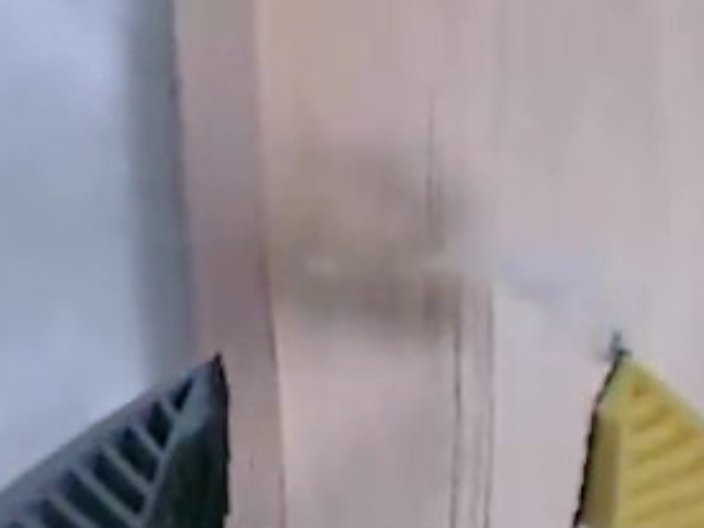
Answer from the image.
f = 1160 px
distance camera to the spot at (480, 288):
133 mm.
3D distance between the tray at (213, 170) and the spot at (641, 290):
50 mm.
the spot at (26, 119) distance from the spot at (480, 288):
54 mm.
the tray at (213, 170) camera depth:
124 mm.
spatial distance the spot at (354, 44) to the spot at (387, 483):
52 mm.
